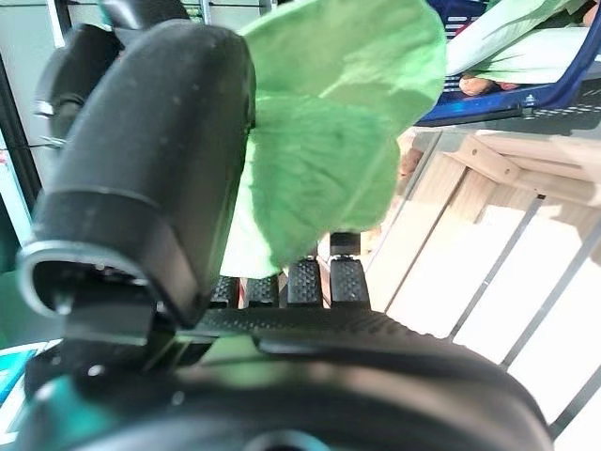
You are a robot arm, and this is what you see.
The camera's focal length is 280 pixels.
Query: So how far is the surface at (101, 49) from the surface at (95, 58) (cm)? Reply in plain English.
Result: The direct distance between the surface at (101, 49) and the surface at (95, 58) works out to 1 cm.
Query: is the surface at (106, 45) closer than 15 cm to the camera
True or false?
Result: false
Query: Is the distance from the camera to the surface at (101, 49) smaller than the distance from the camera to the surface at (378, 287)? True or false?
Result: true
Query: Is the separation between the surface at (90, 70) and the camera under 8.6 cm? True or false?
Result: false
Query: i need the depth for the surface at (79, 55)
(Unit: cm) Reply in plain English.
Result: In this image, the depth of the surface at (79, 55) is roughly 20 cm.
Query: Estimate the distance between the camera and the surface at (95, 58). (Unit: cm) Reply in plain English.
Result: The camera is separated from the surface at (95, 58) by 21 cm.
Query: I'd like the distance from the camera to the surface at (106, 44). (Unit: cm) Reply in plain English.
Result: The surface at (106, 44) has a depth from the camera of 21 cm.
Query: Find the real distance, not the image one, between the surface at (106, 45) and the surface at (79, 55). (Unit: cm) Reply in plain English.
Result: Going straight from the surface at (106, 45) to the surface at (79, 55) covers 2 cm.
